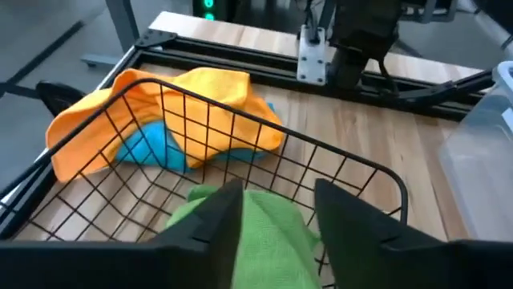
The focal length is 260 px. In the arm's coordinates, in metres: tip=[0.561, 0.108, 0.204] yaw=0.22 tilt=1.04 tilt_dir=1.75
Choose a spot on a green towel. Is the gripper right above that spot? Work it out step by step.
Green towel: pixel (275, 263)
Spot straight below the gripper: (267, 251)
Gap right in the image ≈ 0.006 m
Gap up in the image ≈ -0.005 m
Image right, in the arm's axes = (cos(yaw), sin(yaw)) = (cos(0.22), sin(0.22)) = (0.976, 0.218)
Image up, in the arm's axes = (-sin(yaw), cos(yaw)) = (-0.218, 0.976)
Move = gap right × image right + gap up × image up = 0.006 × (0.976, 0.218) + (-0.005) × (-0.218, 0.976) = (0.007, -0.004) m
Target = tip + move = (0.561, 0.108) + (0.007, -0.004) = (0.568, 0.104) m
Length of the move = √(0.007² + (-0.004)²) = 0.008 m
Lined up (within 0.02 m)? 0.008 < 0.02, so yes
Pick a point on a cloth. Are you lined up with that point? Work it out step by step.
Cloth: pixel (223, 85)
Spot straight below the gripper: (267, 251)
Gap right in the image ≈ -0.056 m
Gap up in the image ≈ 0.285 m
Image right, in the arm's axes = (cos(yaw), sin(yaw)) = (cos(0.22), sin(0.22)) = (0.976, 0.218)
Image up, in the arm's axes = (-sin(yaw), cos(yaw)) = (-0.218, 0.976)
Move = gap right × image right + gap up × image up = -0.056 × (0.976, 0.218) + 0.285 × (-0.218, 0.976) = (-0.117, 0.266) m
Target = tip + move = (0.561, 0.108) + (-0.117, 0.266) = (0.444, 0.374) m
Length of the move = √((-0.117)² + 0.266²) = 0.291 m
Lined up (within 0.02 m)? 0.291 ≥ 0.02, so no
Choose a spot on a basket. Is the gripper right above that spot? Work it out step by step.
Basket: pixel (113, 205)
Spot straight below the gripper: (267, 251)
Gap right in the image ≈ -0.175 m
Gap up in the image ≈ 0.088 m
Image right, in the arm's axes = (cos(yaw), sin(yaw)) = (cos(0.22), sin(0.22)) = (0.976, 0.218)
Image up, in the arm's axes = (-sin(yaw), cos(yaw)) = (-0.218, 0.976)
Move = gap right × image right + gap up × image up = -0.175 × (0.976, 0.218) + 0.088 × (-0.218, 0.976) = (-0.190, 0.048) m
Target = tip + move = (0.561, 0.108) + (-0.190, 0.048) = (0.371, 0.156) m
Length of the move = √((-0.190)² + 0.048²) = 0.196 m
Lined up (within 0.02 m)? 0.196 ≥ 0.02, so no
